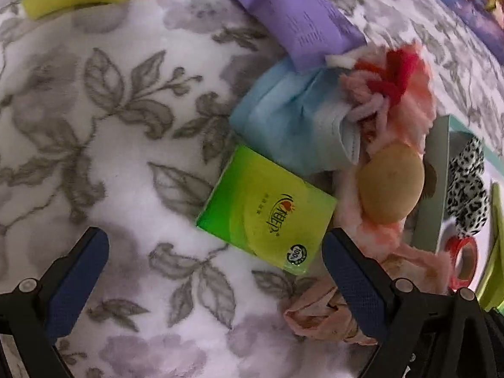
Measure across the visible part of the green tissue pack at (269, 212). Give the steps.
Actual size ≈ 4.5 cm
Edges: (248, 251), (291, 173)
Size in the image = √((291 - 248)² + (251 - 173)²) = 89 px
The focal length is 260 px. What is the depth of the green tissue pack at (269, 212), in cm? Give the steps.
Depth = focal length × actual size / size in the image = 260 × 4.5 / 89 = 13.1 cm
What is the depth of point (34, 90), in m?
0.148
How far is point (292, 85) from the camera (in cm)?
13.8
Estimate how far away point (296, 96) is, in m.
0.139
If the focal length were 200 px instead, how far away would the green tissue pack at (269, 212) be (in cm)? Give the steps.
Depth = focal length × actual size / size in the image = 200 × 4.5 / 89 = 10.1 cm
